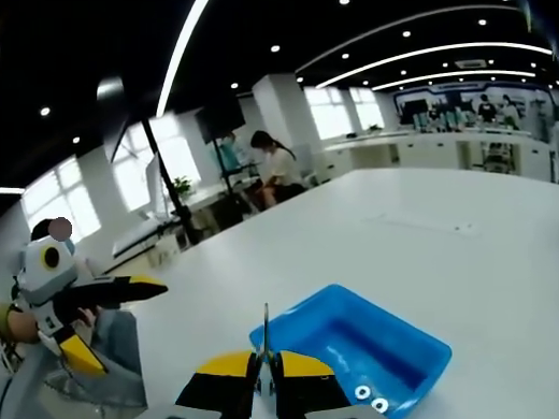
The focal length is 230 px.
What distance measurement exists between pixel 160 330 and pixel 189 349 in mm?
101

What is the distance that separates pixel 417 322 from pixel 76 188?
15.088 ft

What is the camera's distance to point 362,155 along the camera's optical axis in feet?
10.043

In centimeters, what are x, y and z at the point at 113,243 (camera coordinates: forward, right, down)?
(325.1, -295.9, 50.6)

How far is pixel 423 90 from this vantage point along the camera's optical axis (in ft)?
15.269

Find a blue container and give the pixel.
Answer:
(362, 343)

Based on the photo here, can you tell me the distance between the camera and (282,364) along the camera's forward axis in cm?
7.8

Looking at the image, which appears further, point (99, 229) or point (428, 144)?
point (99, 229)

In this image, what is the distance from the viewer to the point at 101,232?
3.126 m

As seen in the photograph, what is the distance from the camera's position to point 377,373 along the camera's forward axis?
0.165m

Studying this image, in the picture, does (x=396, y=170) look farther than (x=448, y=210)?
Yes

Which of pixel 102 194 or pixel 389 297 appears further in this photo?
pixel 102 194

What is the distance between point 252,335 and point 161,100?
385.1cm

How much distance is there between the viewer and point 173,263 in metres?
0.631

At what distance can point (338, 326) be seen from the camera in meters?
0.244

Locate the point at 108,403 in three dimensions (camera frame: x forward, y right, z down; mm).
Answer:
(136, -208, 228)

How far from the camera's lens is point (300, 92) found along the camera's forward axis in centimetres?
389.6

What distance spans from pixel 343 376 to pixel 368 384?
2.8 centimetres
